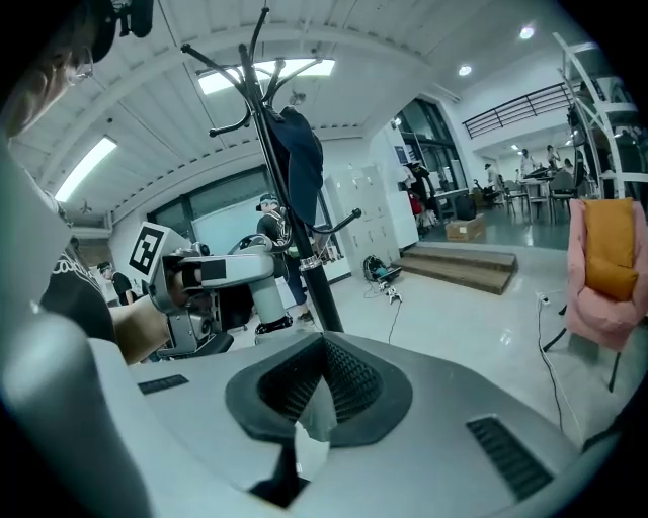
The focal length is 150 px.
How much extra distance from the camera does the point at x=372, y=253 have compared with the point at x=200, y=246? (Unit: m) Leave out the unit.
2.33
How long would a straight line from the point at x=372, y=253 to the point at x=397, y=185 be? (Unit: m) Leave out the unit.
1.56
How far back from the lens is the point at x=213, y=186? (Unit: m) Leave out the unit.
2.42
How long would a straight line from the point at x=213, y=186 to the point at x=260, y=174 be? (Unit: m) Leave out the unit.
0.97
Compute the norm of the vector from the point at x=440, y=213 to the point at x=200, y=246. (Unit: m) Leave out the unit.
3.55
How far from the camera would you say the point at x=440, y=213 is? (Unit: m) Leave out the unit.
2.53
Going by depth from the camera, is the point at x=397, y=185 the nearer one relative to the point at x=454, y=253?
no
